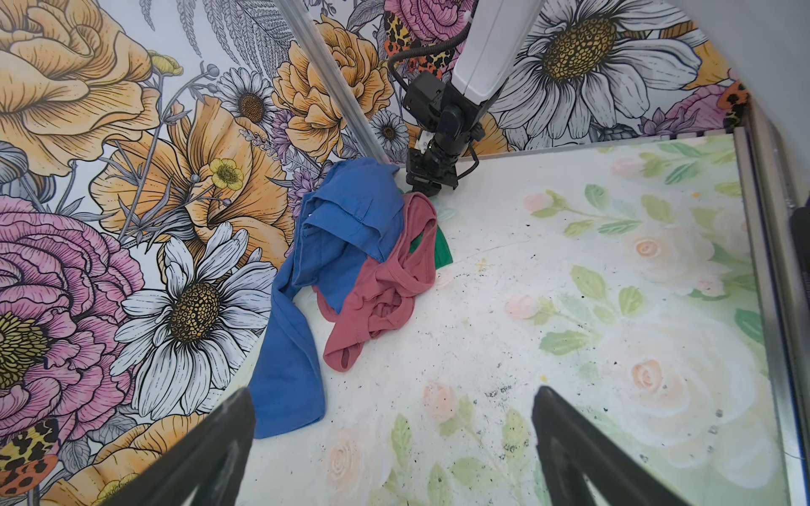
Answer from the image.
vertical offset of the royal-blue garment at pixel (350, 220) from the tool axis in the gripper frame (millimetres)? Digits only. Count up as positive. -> -82
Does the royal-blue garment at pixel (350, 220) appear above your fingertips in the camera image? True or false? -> true
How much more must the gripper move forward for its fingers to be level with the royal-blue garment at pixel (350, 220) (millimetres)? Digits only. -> 358
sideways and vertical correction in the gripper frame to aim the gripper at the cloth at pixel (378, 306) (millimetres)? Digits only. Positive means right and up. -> (-24, -199)
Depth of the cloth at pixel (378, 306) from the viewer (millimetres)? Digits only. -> 455
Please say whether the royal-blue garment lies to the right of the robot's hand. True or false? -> false
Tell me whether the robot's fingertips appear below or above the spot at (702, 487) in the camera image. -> above
